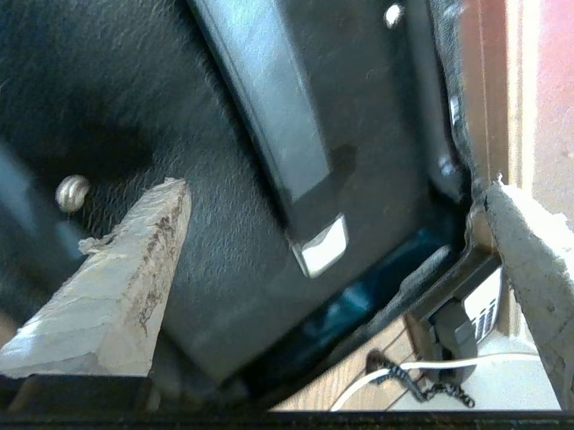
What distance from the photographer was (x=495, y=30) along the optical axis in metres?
0.357

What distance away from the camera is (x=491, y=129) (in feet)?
1.387

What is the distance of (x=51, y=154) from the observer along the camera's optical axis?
14.2 centimetres

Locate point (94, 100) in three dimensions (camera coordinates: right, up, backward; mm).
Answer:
(-69, 41, -141)

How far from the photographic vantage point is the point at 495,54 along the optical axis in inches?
14.52

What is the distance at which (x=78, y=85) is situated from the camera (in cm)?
13.7

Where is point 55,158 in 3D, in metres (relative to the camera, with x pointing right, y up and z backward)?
(-0.084, 0.021, -0.143)

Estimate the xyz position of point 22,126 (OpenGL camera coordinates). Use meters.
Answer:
(-0.089, 0.030, -0.134)

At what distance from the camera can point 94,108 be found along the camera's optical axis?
0.142 metres

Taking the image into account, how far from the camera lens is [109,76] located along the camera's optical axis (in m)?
0.140

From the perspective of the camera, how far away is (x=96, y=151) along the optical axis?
0.149 metres

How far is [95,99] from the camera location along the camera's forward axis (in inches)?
5.55

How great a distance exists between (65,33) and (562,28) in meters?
0.367
